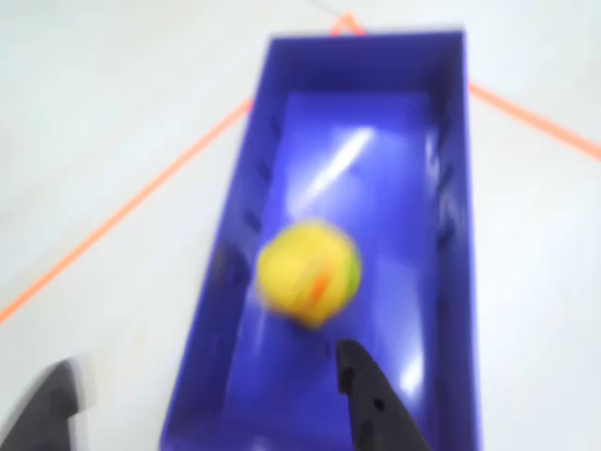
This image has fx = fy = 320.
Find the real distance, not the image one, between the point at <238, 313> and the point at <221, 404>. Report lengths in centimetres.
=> 5.5 cm.
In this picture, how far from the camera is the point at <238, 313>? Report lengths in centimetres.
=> 21.6 cm.
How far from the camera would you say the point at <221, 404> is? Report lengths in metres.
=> 0.195 m.
